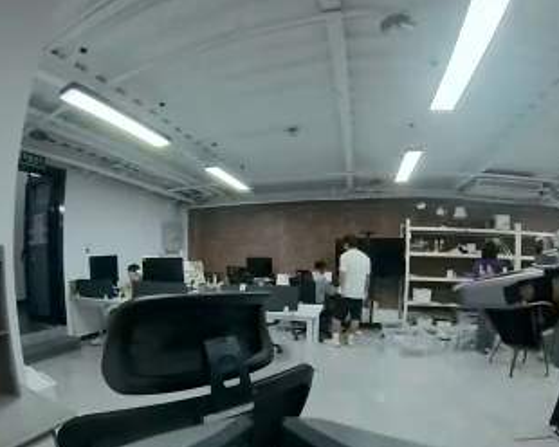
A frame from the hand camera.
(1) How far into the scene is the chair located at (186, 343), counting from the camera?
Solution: about 0.42 meters
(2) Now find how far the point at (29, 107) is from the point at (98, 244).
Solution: about 2.68 meters
